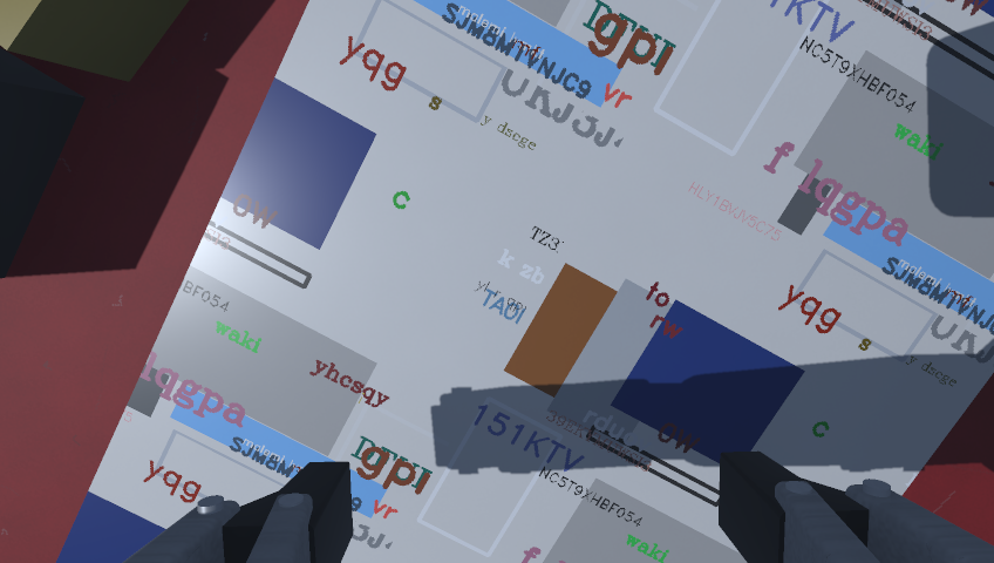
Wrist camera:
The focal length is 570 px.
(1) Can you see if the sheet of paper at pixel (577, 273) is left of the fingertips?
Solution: No
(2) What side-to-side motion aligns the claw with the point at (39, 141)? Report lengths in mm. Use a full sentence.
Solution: I need to move sideways to line up with the point at (39, 141), and the move is 125 mm to the left.
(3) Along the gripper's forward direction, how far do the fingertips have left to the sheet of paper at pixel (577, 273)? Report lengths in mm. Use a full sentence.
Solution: Measured along the approach axis, the fingertips are short of the sheet of paper at pixel (577, 273) by 28 mm.
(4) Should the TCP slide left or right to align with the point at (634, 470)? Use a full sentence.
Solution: Measured against the claw, the point at (634, 470) lies right.
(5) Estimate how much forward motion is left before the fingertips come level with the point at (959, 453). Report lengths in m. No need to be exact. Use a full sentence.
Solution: For the fingertips to be even with the point at (959, 453), the arm must advance 0.03 m.
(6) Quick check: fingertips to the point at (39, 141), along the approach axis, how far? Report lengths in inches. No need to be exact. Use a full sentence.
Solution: The along-axis distance from the fingertips to the point at (39, 141) works out to 1 in.
